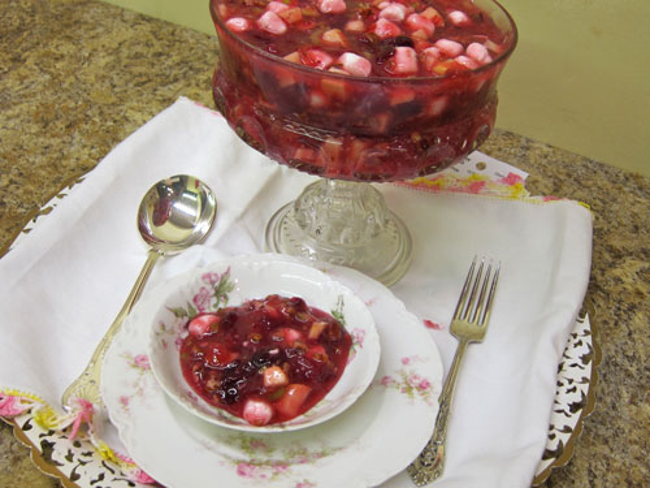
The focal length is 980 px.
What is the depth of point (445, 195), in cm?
69.9
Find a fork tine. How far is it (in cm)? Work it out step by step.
Position in the image: (464, 292)
Endpoints: (456, 318), (476, 257)
Span in pixels = √((476 - 456)² + (318 - 257)²) = 64 px
Real span ≈ 4.0 cm
Distance from the camera = focal length × real span / span in pixels = 980 × 4.0 / 64 = 61.2 cm
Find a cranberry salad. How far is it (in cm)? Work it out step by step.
Position in the image: (265, 358)
Endpoints: (181, 363), (349, 352)
Span in pixels = √((349 - 181)² + (363 - 352)²) = 168 px
Real span ≈ 9.2 cm
Distance from the camera = focal length × real span / span in pixels = 980 × 9.2 / 168 = 53.7 cm
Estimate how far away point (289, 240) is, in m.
0.670
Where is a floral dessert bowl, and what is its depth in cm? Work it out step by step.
Position in the image: (263, 345)
Endpoints: (151, 337), (380, 353)
Span in pixels = √((380 - 151)² + (353 - 337)²) = 230 px
Real span ≈ 12.7 cm
Distance from the camera = focal length × real span / span in pixels = 980 × 12.7 / 230 = 54.1 cm
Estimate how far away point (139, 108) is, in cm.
79.0
